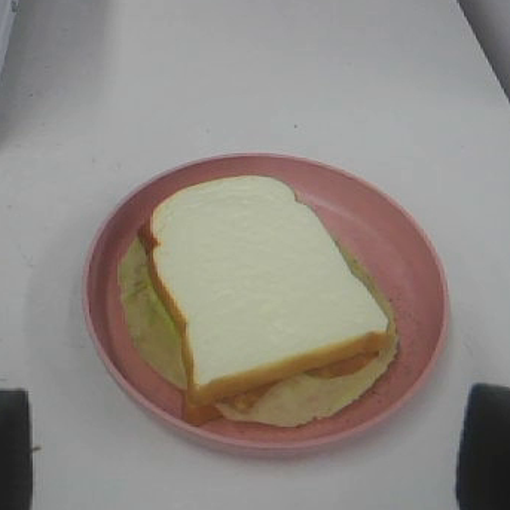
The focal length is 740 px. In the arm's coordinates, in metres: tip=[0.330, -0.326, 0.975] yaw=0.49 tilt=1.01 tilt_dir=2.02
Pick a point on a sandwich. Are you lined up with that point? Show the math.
Sandwich: pixel (255, 284)
Going straight down, the gripper lands: below the picture
Error right in the picture ≈ 0.023 m
Error up in the picture ≈ 0.173 m
Picture right, in the arm's axes = (cos(yaw), sin(yaw)) = (cos(0.49), sin(0.49)) = (0.882, 0.471)
Picture up, in the arm's axes = (-sin(yaw), cos(yaw)) = (-0.471, 0.882)
Move = error right · picture right + error up · picture up = 0.023 · (0.882, 0.471) + 0.173 · (-0.471, 0.882) = (-0.061, 0.163) m
Goal = tip + move = (0.330, -0.326) + (-0.061, 0.163) = (0.269, -0.163) m
Distance to move = √((-0.061)² + 0.163²) = 0.174 m
Lined up (within 0.02 m)? 0.174 ≥ 0.02, so no
